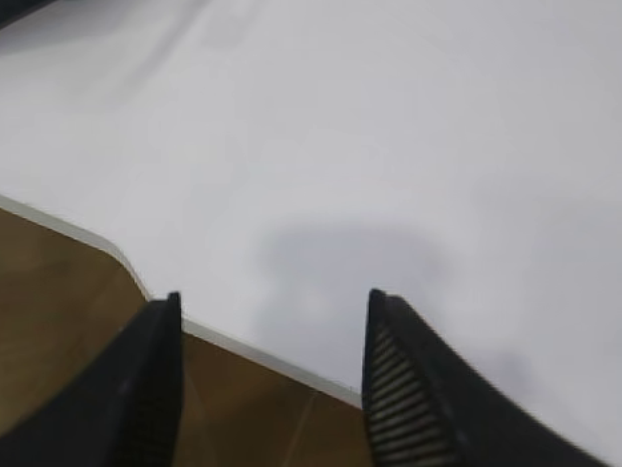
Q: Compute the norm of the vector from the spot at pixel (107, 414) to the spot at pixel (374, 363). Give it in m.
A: Approximately 0.050 meters
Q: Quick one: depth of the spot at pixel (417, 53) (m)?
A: Approximately 0.488 meters
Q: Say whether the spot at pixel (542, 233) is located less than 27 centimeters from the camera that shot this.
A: No
